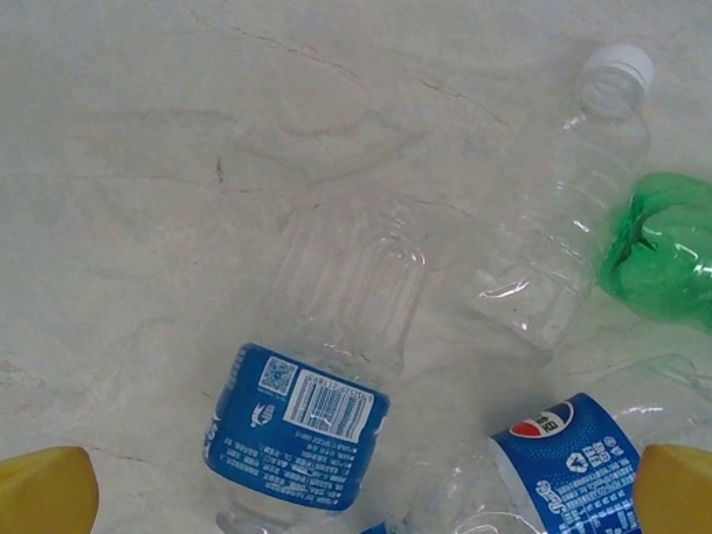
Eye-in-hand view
Input: How far away does pixel [173, 286] sit from the point where this was shot (millimetres)? Digits only.
Output: 257
Input: Where in the image can you see a green bottle? (Use "absent" if it's out of view.)
Output: [711, 264]
Input: How far away does the blue-labelled bottle at [300, 415] sit from the point where this was shot (millimetres)? Digits only. (Use "absent" if it's out of view.)
Output: 184
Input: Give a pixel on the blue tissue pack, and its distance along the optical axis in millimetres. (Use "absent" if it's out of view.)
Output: absent
Input: How far do you reckon pixel [620, 293] is from pixel [122, 526] (millimetres)? Digits only.
Output: 238
